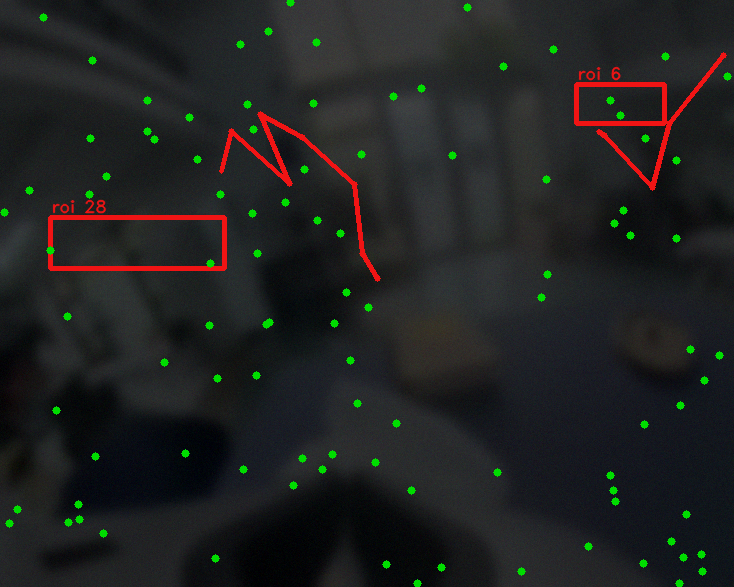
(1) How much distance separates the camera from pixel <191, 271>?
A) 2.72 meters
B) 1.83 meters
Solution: A
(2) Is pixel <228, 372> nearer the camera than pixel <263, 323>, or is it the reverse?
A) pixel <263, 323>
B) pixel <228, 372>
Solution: B
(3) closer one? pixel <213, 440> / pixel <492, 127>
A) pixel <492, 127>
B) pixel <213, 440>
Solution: B
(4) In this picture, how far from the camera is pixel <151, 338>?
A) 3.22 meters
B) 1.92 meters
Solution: A
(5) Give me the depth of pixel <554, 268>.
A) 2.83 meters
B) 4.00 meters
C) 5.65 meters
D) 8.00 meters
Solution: A
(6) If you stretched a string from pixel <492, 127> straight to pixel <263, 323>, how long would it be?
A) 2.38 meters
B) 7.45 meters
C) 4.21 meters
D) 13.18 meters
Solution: C
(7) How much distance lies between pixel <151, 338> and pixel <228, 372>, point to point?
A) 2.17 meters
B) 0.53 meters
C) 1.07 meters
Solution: A
